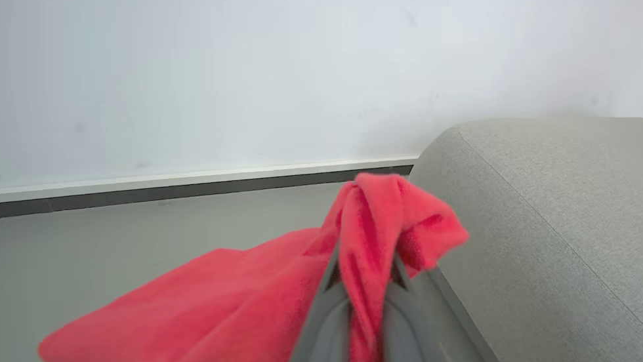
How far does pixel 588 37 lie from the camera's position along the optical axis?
34.08 inches

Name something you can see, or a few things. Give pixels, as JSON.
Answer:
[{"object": "red clothing", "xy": [232, 332]}]

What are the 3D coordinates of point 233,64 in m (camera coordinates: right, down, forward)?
(-0.163, -0.219, 0.648)

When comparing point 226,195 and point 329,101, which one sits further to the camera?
point 226,195

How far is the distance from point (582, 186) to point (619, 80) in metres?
0.961

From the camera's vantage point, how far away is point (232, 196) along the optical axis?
0.837 metres

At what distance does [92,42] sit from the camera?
1.834 ft

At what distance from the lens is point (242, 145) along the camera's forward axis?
2.528 feet

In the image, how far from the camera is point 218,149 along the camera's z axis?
75.9 cm

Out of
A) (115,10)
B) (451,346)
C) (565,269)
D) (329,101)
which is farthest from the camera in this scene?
(329,101)

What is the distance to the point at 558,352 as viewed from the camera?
38.3cm

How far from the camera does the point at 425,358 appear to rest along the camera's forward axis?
0.059 m

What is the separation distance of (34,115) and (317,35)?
52.2cm

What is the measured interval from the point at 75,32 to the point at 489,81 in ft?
2.975

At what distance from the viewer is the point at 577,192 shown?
1.483 feet

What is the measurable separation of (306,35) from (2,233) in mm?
717

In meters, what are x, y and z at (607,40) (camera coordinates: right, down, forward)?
(0.868, -0.434, 0.896)

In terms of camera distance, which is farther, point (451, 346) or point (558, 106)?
point (558, 106)
